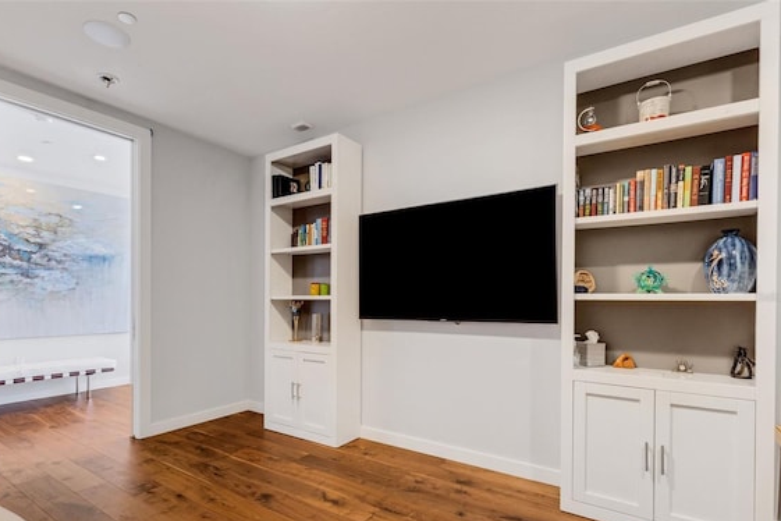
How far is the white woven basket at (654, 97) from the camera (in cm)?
214.6
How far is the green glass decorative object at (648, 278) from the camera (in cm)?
220.9
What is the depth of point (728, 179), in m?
1.985
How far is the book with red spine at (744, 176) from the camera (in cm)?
193.2
